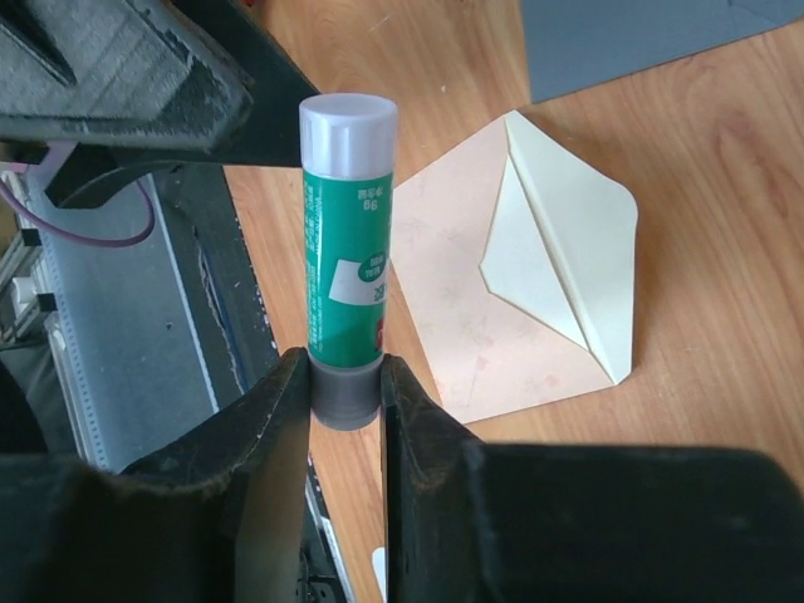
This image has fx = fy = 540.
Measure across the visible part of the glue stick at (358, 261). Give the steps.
True span: about 1.8 cm
Endpoints: (307, 263), (387, 260)
Span in pixels = sqrt((387 - 307)^2 + (263 - 260)^2) = 80 px
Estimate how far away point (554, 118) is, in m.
0.289
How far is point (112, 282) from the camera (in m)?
0.691
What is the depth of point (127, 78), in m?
0.098
